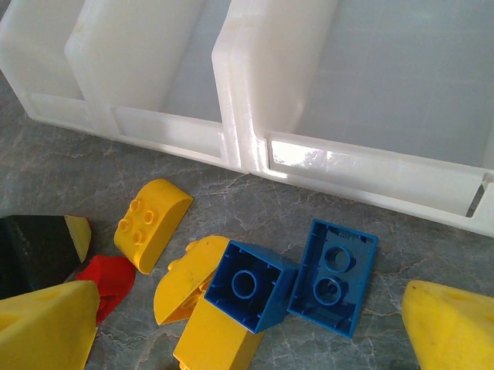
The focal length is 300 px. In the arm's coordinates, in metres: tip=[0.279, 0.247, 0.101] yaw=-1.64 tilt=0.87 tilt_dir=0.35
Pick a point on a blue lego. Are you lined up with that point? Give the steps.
Blue lego: at (328, 292)
Going straight down, the gripper lands at: (309, 289)
Gap right in the image ≈ 0.009 m
Gap up in the image ≈ -0.001 m
Image right, in the arm's axes = (cos(yaw), sin(yaw)) = (cos(-1.64), sin(-1.64)) = (-0.069, -0.998)
Image up, in the arm's axes = (-sin(yaw), cos(yaw)) = (0.998, -0.069)
Move = gap right * image right + gap up * image up = 0.009 * (-0.069, -0.998) + (-0.001) * (0.998, -0.069) = (-0.002, -0.009) m
Target = tip + move = (0.279, 0.247) + (-0.002, -0.009) = (0.277, 0.238) m
Distance to move = sqrt((-0.002)^2 + (-0.009)^2) = 0.009 m
Lined up (within 0.02 m)? 0.009 < 0.02, so yes
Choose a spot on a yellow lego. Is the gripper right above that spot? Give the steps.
Yellow lego: at (158, 208)
Going straight down, the gripper lands at: (309, 289)
Gap right in the image ≈ -0.100 m
Gap up in the image ≈ 0.051 m
Image right, in the arm's axes = (cos(yaw), sin(yaw)) = (cos(-1.64), sin(-1.64)) = (-0.069, -0.998)
Image up, in the arm's axes = (-sin(yaw), cos(yaw)) = (0.998, -0.069)
Move = gap right * image right + gap up * image up = -0.100 * (-0.069, -0.998) + 0.051 * (0.998, -0.069) = (0.058, 0.096) m
Target = tip + move = (0.279, 0.247) + (0.058, 0.096) = (0.337, 0.343) m
Distance to move = sqrt(0.058^2 + 0.096^2) = 0.112 m
Lined up (within 0.02 m)? 0.112 >= 0.02, so no
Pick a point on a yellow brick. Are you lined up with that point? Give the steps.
Yellow brick: at (181, 287)
Going straight down, the gripper lands at: (309, 289)
Gap right in the image ≈ -0.068 m
Gap up in the image ≈ 0.001 m
Image right, in the arm's axes = (cos(yaw), sin(yaw)) = (cos(-1.64), sin(-1.64)) = (-0.069, -0.998)
Image up, in the arm's axes = (-sin(yaw), cos(yaw)) = (0.998, -0.069)
Move = gap right * image right + gap up * image up = -0.068 * (-0.069, -0.998) + 0.001 * (0.998, -0.069) = (0.006, 0.068) m
Target = tip + move = (0.279, 0.247) + (0.006, 0.068) = (0.285, 0.315) m
Distance to move = sqrt(0.006^2 + 0.068^2) = 0.068 m
Lined up (within 0.02 m)? 0.068 >= 0.02, so no
